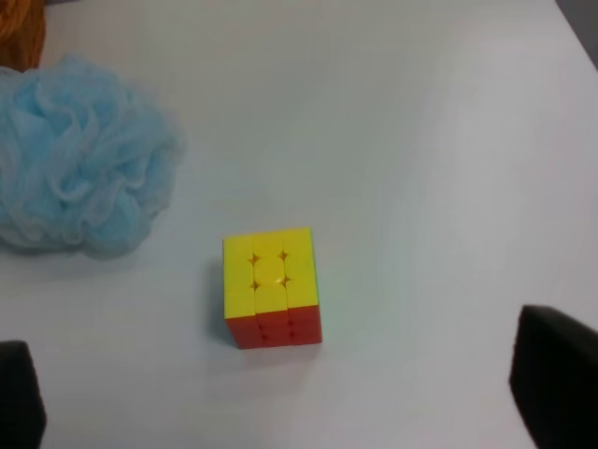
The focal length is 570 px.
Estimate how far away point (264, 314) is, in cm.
26.8
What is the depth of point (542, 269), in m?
0.325
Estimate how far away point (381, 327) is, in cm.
30.5
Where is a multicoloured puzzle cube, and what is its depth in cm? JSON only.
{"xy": [271, 281], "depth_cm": 27.3}
